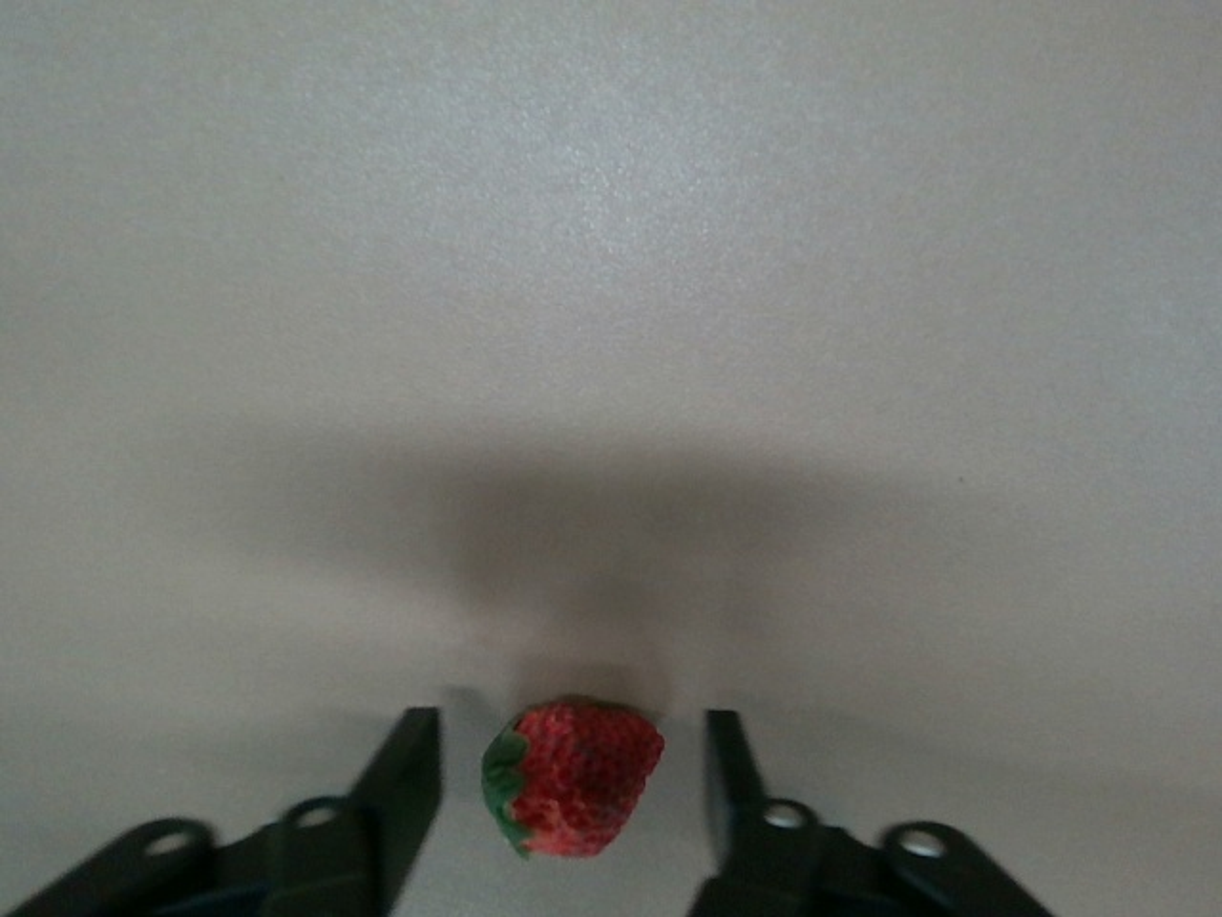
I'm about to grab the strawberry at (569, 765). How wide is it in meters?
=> About 0.031 m.
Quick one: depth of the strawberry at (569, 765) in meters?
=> About 0.148 m.
